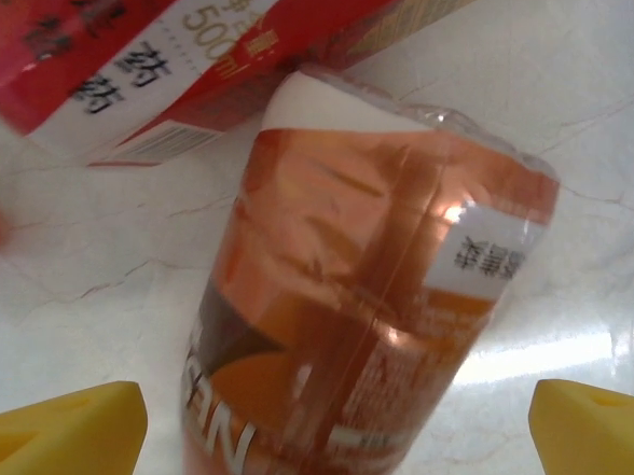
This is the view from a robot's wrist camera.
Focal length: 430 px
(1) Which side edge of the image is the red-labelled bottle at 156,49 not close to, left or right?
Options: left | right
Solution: right
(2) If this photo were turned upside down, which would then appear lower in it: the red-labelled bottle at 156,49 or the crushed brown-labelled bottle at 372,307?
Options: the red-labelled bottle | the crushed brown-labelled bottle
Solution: the red-labelled bottle
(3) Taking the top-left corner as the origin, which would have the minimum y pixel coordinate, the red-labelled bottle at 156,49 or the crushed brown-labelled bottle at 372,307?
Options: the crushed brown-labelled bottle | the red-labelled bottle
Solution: the red-labelled bottle
